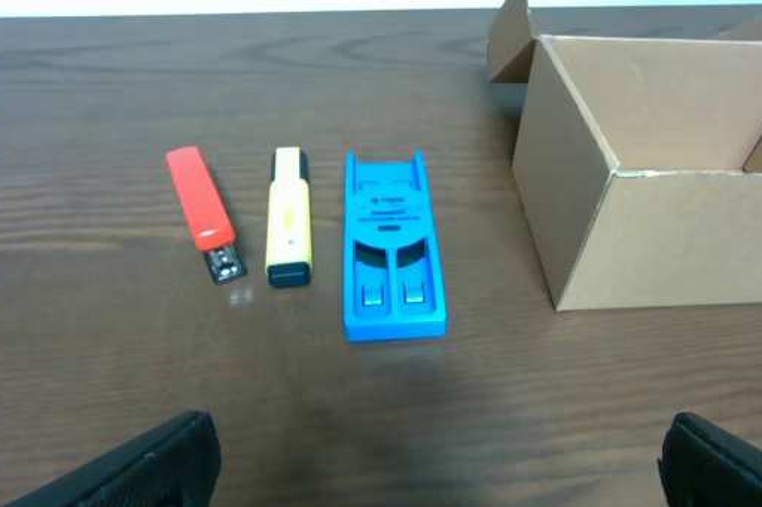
Operator: If the image were mistakenly rotated a full 360 degrees, which side of centre would the box at (712, 155) land on, left or right?
a. left b. right
Robot: b
Operator: Would the box at (712, 155) be on the left or right hand side of a person facing the camera head-on?
a. right b. left
Robot: b
